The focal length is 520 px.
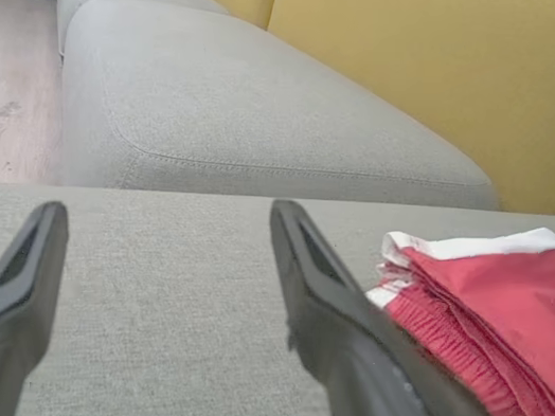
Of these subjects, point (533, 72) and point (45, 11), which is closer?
point (533, 72)

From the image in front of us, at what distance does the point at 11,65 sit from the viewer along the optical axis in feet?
5.557

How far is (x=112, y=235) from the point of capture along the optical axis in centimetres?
31.1

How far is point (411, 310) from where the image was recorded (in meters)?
0.286

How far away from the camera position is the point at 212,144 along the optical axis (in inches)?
23.69

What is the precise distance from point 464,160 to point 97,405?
72.2 centimetres

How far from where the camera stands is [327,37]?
4.257 ft

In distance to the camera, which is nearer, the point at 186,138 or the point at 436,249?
the point at 436,249

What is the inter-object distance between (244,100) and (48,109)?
963 millimetres

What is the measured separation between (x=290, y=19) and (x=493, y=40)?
737 mm

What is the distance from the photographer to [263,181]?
0.615m

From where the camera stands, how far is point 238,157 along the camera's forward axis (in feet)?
1.991

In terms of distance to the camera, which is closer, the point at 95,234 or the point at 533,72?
the point at 95,234

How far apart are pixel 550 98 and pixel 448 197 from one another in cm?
20.1

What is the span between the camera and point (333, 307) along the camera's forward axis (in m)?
0.085

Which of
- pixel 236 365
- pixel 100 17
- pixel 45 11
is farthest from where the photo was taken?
pixel 45 11

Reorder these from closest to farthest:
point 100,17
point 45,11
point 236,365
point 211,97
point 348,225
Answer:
point 236,365
point 348,225
point 211,97
point 100,17
point 45,11

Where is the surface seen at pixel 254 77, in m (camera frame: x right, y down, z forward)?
(-0.035, -0.205, 0.815)

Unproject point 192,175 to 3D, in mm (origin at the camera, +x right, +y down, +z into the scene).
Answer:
(-95, -37, 576)

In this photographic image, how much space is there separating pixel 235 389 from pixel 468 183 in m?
0.624

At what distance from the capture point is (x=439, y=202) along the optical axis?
73.8 cm

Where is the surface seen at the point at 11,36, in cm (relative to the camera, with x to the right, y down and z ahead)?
(-113.4, -74.2, 202.2)

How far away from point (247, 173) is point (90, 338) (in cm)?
39.3
